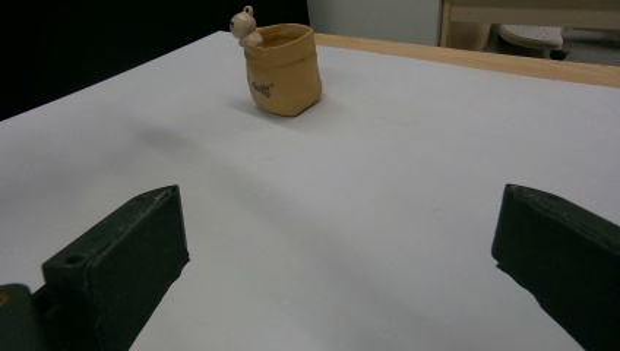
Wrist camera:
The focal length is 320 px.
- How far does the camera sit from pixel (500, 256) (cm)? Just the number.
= 9.0
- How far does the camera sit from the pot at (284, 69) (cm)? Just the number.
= 31.3
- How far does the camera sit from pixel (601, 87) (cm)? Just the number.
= 29.3
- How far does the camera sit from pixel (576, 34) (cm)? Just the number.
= 162.9
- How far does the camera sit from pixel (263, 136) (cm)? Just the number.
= 32.6
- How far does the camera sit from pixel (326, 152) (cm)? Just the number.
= 28.9
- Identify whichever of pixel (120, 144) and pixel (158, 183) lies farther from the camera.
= pixel (120, 144)
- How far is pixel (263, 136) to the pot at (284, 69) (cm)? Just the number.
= 7.0
